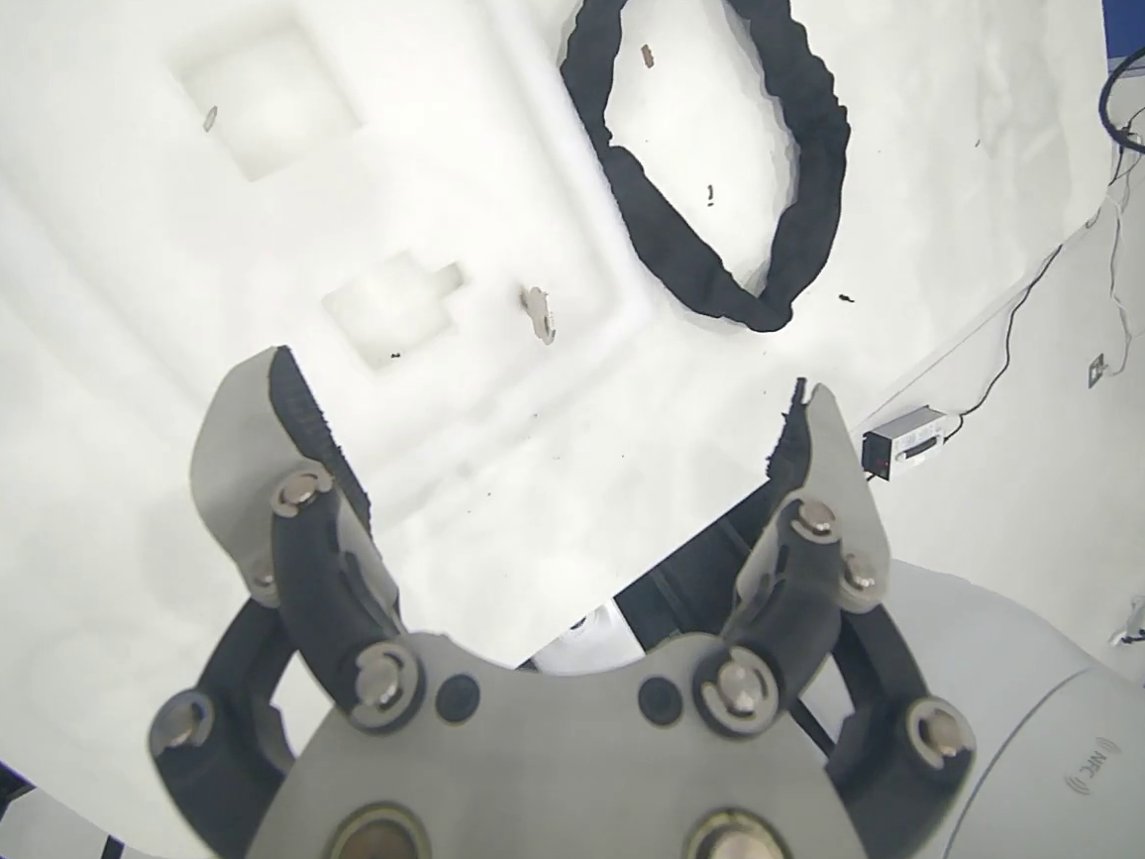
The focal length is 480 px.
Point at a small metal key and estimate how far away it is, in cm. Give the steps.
Pixel: (540, 312)
Edges: (530, 288), (548, 344)
Size in pixels = √((548 − 530)² + (344 − 288)²) = 59 px
Physical size ≈ 3.1 cm
Distance from the camera = focal length × physical size / size in pixels = 480 × 3.1 / 59 = 25.2 cm
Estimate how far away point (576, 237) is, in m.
0.252
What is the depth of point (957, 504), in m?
1.693
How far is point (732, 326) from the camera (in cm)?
30.5
